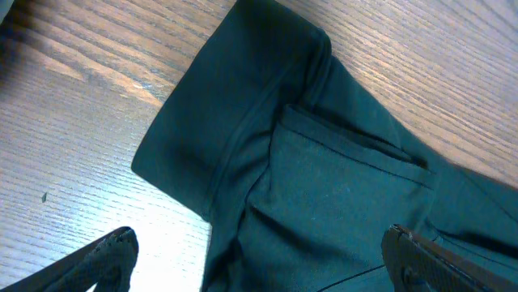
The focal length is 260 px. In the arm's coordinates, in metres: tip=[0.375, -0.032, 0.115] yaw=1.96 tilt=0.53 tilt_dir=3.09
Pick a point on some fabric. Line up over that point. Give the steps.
Fabric: at (276, 148)
Spot straight below the gripper: (221, 190)
Gap right in the image ~ 0.045 m
Gap up in the image ~ 0.034 m
Image right, in the arm's axes = (cos(yaw), sin(yaw)) = (cos(1.96), sin(1.96)) = (-0.379, 0.925)
Image up, in the arm's axes = (-sin(yaw), cos(yaw)) = (-0.925, -0.379)
Move = gap right * image right + gap up * image up = 0.045 * (-0.379, 0.925) + 0.034 * (-0.925, -0.379) = (-0.049, 0.029) m
New position = tip + move = (0.375, -0.032) + (-0.049, 0.029) = (0.326, -0.003) m
Length of the move = sqrt((-0.049)**2 + 0.029**2) = 0.057 m
Lined up already (within 0.02 m)? 0.057 >= 0.02, so no
